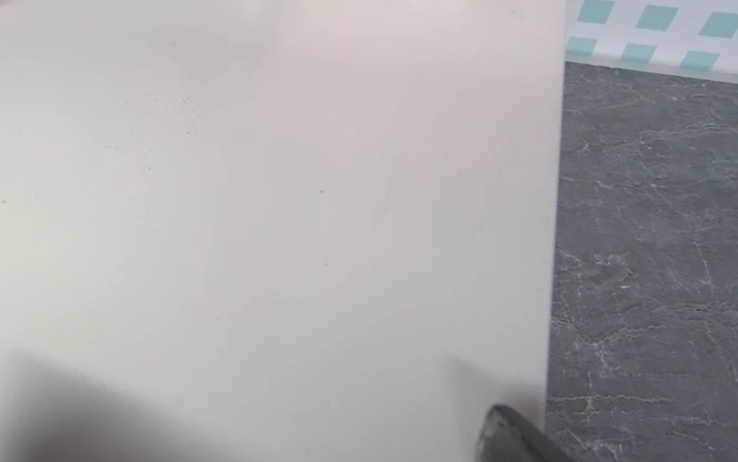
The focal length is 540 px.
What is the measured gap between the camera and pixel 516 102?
0.17m

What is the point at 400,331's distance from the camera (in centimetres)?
12.7

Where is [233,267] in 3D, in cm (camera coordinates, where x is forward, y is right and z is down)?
(12.9, -3.3, 0.8)

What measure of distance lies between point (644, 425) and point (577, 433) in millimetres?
50

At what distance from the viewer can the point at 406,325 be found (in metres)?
0.13

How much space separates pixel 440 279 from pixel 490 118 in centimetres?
5.1

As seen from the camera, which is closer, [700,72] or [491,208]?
[491,208]

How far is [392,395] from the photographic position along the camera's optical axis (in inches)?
4.69

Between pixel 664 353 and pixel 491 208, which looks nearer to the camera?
pixel 491 208

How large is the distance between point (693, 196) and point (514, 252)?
0.54 m

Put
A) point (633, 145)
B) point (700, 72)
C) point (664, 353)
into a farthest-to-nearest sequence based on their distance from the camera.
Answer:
point (700, 72)
point (633, 145)
point (664, 353)

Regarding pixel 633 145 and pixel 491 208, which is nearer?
pixel 491 208

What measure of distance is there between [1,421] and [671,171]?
0.65m

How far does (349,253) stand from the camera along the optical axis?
0.441ft

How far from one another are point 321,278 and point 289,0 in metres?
0.10

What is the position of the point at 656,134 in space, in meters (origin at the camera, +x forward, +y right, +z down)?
(0.657, 0.283, -0.101)

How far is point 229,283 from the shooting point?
0.13 metres

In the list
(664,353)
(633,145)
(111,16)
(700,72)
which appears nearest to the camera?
(111,16)

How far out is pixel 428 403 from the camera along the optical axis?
0.12 metres

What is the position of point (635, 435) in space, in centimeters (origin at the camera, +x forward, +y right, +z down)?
(49.5, 18.1, 13.4)

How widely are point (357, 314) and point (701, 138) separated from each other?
63.3 cm

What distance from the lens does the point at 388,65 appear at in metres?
0.17

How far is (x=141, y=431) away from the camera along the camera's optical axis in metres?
0.11
